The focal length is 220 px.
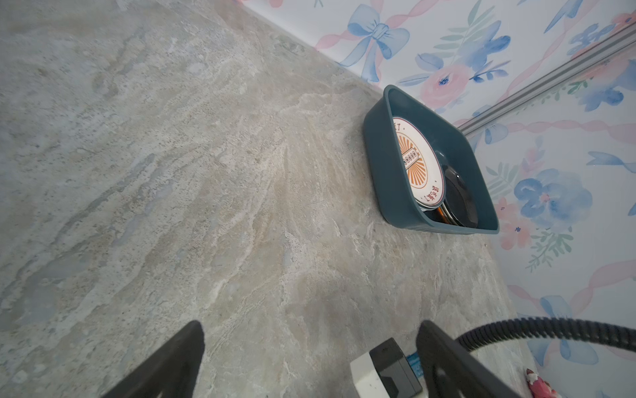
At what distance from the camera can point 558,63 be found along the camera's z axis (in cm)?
57.9

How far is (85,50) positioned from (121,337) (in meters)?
0.238

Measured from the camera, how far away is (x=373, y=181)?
0.395m

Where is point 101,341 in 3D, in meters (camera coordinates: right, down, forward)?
(-0.145, 0.089, 0.152)

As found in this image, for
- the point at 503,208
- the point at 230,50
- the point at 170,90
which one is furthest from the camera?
the point at 503,208

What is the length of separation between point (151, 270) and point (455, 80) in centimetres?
73.3

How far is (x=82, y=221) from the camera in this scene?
0.547ft

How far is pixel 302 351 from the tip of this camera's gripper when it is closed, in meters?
0.162

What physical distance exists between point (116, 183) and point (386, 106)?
35.5 centimetres

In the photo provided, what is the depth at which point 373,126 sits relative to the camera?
38.7 centimetres

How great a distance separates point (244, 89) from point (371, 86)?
334 mm

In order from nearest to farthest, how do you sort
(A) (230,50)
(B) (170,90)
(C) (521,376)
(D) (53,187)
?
(D) (53,187)
(B) (170,90)
(A) (230,50)
(C) (521,376)

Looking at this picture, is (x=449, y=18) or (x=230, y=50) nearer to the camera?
(x=230, y=50)

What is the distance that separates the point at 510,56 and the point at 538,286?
0.557 m

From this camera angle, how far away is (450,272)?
449 millimetres

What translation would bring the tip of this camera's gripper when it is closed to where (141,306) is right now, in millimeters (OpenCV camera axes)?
(-132, 23, 75)

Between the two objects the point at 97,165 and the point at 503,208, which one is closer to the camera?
the point at 97,165

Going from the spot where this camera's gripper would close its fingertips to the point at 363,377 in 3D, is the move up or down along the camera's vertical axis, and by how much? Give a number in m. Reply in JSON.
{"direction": "down", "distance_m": 0.071}

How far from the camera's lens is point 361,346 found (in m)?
0.272

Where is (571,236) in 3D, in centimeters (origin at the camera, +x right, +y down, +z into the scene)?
(65.0, 7.9, 55.9)

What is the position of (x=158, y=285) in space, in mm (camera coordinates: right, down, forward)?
(-125, 62, 180)

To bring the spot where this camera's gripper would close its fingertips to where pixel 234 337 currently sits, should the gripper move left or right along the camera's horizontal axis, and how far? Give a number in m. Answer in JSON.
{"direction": "left", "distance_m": 0.070}

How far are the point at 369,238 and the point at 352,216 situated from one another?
1.65 inches

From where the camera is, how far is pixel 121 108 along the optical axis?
206 mm

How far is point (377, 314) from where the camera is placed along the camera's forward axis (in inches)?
11.91

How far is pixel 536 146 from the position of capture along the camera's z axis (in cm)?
62.9

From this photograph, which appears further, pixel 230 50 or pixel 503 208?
pixel 503 208
